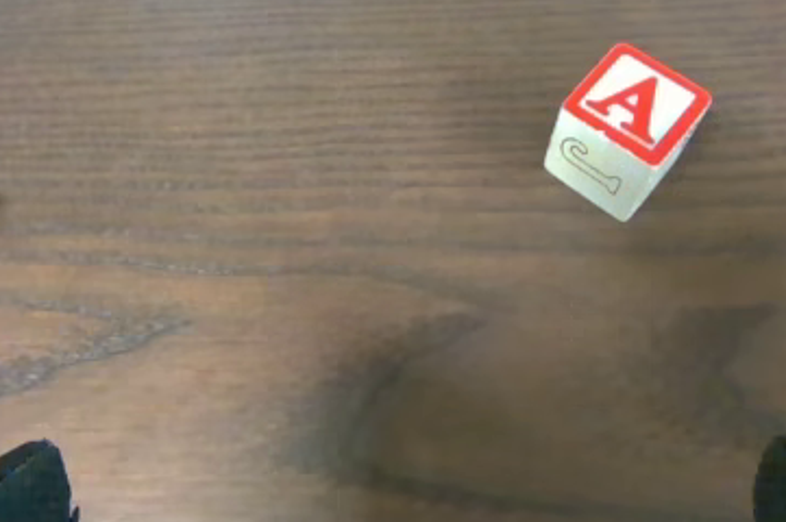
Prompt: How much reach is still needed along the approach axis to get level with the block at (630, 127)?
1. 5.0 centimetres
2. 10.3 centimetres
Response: 2.

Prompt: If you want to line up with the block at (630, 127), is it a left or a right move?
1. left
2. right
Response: 2.

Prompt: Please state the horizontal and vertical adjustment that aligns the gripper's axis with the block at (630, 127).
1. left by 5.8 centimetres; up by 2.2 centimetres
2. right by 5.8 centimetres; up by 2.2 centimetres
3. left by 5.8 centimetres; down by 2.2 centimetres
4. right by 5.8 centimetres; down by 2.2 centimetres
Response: 2.

